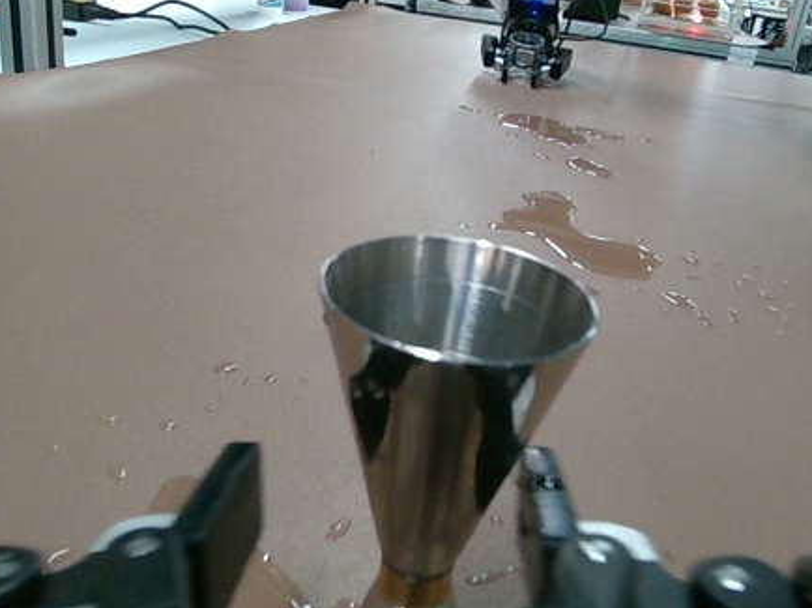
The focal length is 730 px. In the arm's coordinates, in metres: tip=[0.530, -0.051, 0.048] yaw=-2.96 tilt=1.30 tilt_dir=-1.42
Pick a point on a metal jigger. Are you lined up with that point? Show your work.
Metal jigger: pixel (459, 333)
Spot straight below the gripper: (388, 502)
Error right in the image ≈ 0.010 m
Error up in the image ≈ -0.003 m
Image right, in the arm's axes = (cos(yaw), sin(yaw)) = (cos(-2.96), sin(-2.96)) = (-0.984, -0.181)
Image up, in the arm's axes = (-sin(yaw), cos(yaw)) = (0.181, -0.984)
Move = error right · image right + error up · image up = 0.010 · (-0.984, -0.181) + (-0.003) · (0.181, -0.984) = (-0.010, 0.001) m
Target = tip + move = (0.530, -0.051) + (-0.010, 0.001) = (0.520, -0.050) m
Distance to move = √((-0.010)² + 0.001²) = 0.010 m
Lined up (within 0.02 m)? 0.010 < 0.02, so yes
